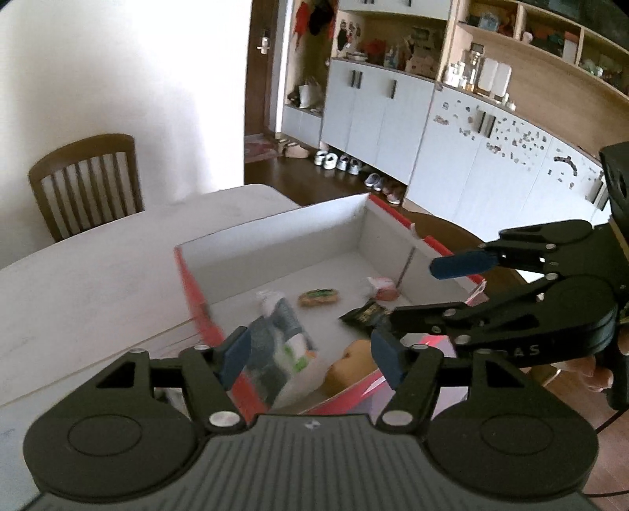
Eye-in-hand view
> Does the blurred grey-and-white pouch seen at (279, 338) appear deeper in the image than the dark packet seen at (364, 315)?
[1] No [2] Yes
[1]
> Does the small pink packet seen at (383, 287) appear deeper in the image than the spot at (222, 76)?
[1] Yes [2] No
[2]
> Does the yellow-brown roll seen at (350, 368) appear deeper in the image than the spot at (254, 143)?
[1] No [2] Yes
[1]
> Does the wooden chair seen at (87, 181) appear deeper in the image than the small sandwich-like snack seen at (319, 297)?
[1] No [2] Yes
[2]
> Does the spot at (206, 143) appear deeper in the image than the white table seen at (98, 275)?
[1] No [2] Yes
[2]
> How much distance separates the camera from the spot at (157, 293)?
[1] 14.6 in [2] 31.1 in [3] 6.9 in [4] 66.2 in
[1]
